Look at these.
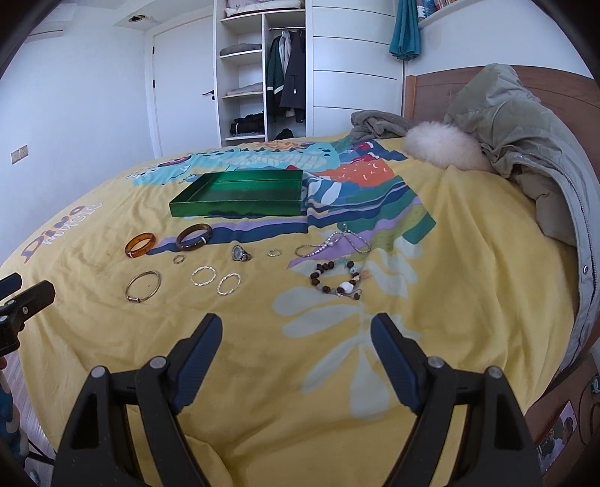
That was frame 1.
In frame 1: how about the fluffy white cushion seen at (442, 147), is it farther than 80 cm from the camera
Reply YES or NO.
NO
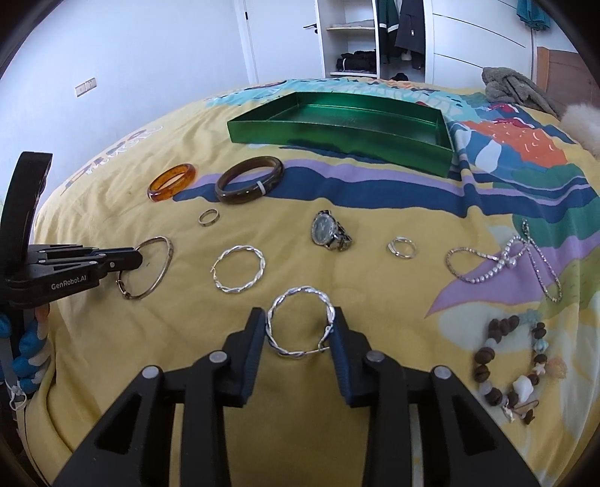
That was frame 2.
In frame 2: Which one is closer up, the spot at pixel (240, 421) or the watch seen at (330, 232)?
the spot at pixel (240, 421)
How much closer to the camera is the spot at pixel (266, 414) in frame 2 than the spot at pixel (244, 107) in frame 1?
180.7 cm
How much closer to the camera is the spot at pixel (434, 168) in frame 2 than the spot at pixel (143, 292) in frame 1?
9.2 cm
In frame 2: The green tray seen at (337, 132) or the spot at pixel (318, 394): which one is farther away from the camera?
the green tray seen at (337, 132)
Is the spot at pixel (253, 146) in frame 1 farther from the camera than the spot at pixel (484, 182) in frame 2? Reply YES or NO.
YES
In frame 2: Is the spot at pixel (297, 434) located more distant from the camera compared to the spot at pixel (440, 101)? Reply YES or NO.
NO
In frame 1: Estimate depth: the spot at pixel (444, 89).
72.6 cm
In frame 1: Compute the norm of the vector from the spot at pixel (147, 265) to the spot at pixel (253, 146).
98.3 cm
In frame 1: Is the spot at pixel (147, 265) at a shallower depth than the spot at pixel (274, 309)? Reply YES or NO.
NO
